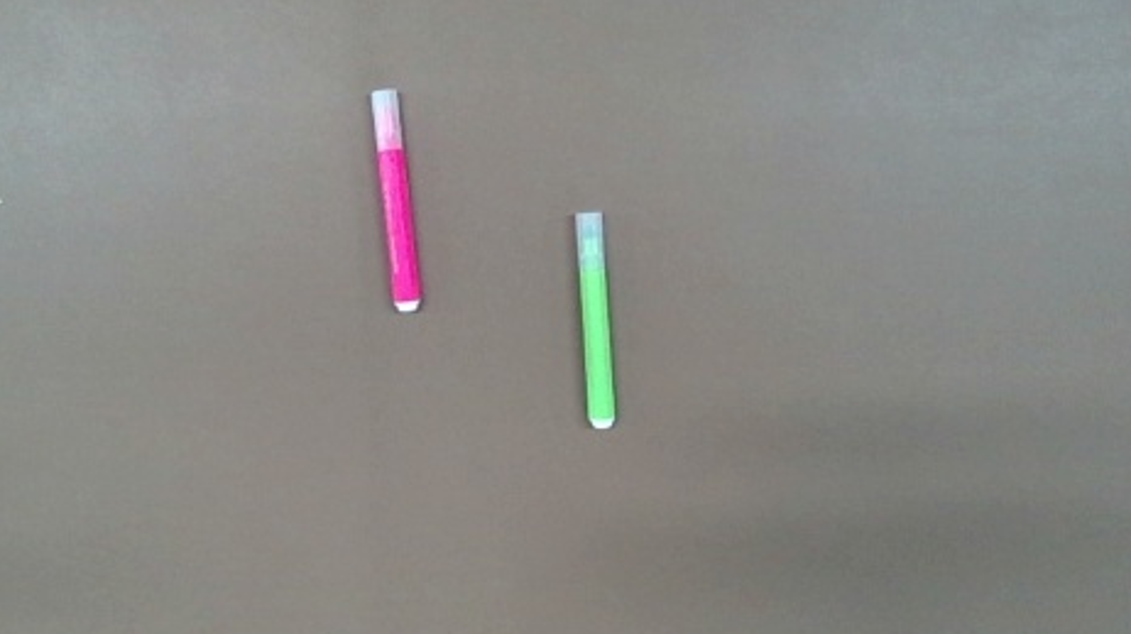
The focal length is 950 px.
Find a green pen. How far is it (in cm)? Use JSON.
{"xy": [598, 321], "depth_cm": 57.7}
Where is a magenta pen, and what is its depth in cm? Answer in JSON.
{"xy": [400, 204], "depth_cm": 57.5}
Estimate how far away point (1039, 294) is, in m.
0.572
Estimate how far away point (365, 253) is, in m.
0.584
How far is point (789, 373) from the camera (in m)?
0.584
